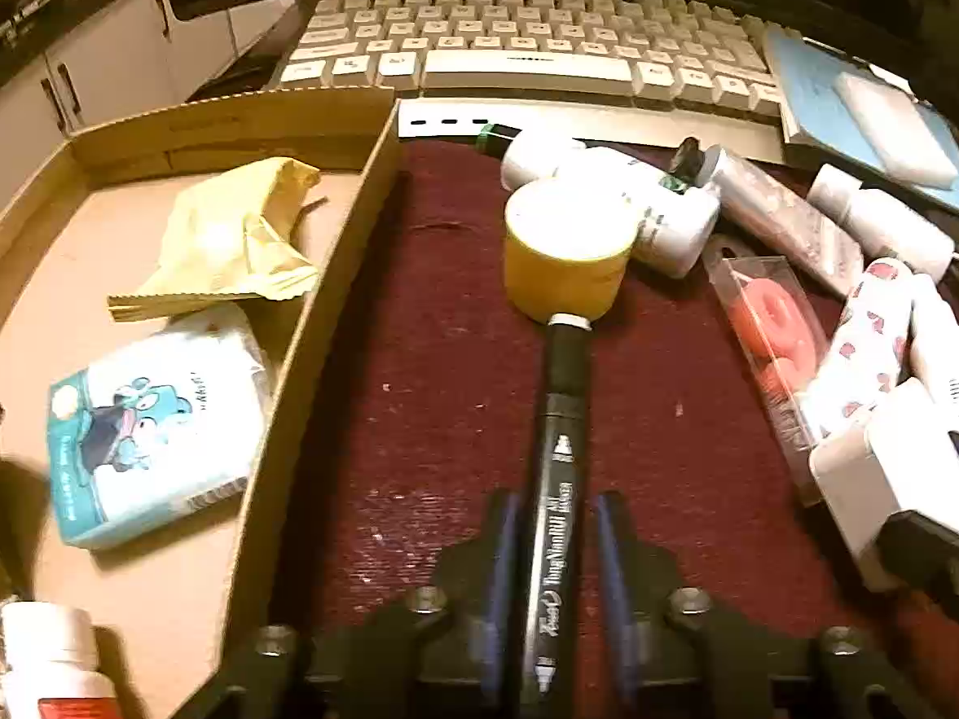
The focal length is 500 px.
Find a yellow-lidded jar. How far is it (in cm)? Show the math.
Pixel: (569, 237)
Endpoints: (504, 249), (629, 252)
Apparent size = sqrt((629 - 504)^2 + (252 - 249)^2) = 125 px
Actual size ≈ 3.7 cm
Depth = focal length * actual size / apparent size = 500 * 3.7 / 125 = 14.8 cm
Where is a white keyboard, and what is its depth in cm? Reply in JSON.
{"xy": [466, 53], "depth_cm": 20.8}
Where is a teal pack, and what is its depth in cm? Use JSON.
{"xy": [153, 431], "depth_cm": 10.0}
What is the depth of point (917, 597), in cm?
12.5
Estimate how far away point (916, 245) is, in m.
0.18
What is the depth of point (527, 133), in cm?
17.3
